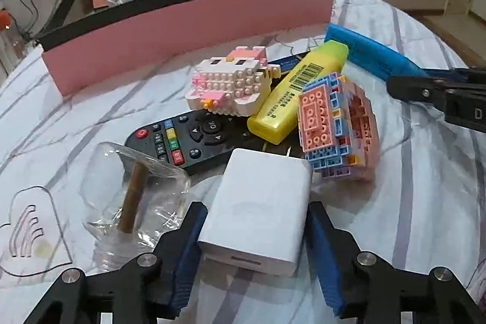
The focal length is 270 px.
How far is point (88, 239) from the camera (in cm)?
11.0
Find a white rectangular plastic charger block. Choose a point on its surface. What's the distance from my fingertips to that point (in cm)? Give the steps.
Where the fingertips would meet: pixel (253, 209), depth ~ 13.1 cm
White rectangular plastic charger block: pixel (260, 210), depth ~ 10.2 cm
Ahead = object depth - fingertip depth = 10.2 - 13.1 = -2.9 cm
Right of the fingertips ~ 0.3 cm
Down from the fingertips ~ -0.7 cm
Distance = sqrt(ahead**2 + right**2 + down**2) = sqrt((-2.9)**2 + 0.3**2 + (-0.7)**2) = 3.0 cm
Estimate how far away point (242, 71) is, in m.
0.132
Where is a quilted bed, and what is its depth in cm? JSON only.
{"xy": [412, 201], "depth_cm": 12.2}
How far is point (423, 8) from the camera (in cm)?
212.0
